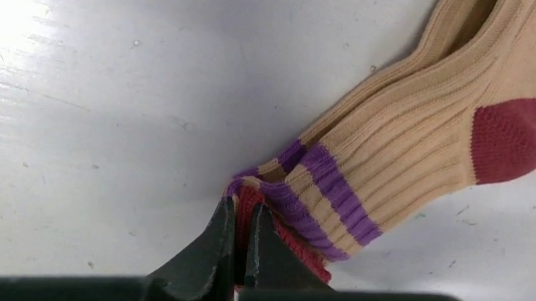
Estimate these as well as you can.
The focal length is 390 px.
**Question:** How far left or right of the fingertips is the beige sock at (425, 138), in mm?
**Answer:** Looks like 76 millimeters right.

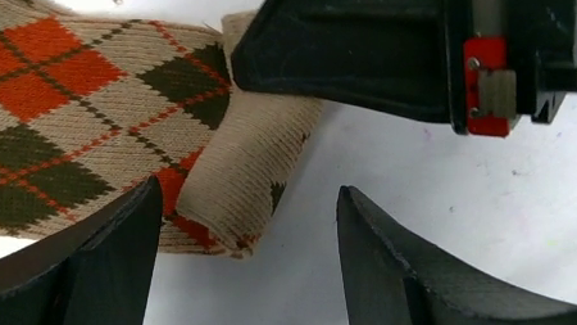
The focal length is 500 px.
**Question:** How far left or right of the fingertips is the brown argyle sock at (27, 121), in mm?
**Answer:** Looks like 75 millimeters left.

